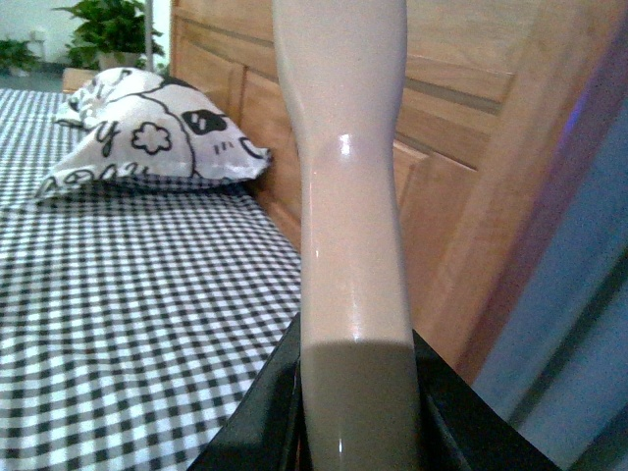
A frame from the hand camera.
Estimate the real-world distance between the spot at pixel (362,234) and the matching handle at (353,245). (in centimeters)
About 0.3 cm apart.
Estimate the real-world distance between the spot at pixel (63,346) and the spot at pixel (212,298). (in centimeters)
About 18.0 cm apart.
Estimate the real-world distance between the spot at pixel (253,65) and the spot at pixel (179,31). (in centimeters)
About 46.0 cm apart.
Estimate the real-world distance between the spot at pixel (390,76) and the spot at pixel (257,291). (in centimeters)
About 48.4 cm apart.
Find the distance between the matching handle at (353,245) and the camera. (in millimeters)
Looks like 82 mm.
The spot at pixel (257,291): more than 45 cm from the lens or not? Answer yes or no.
Yes.
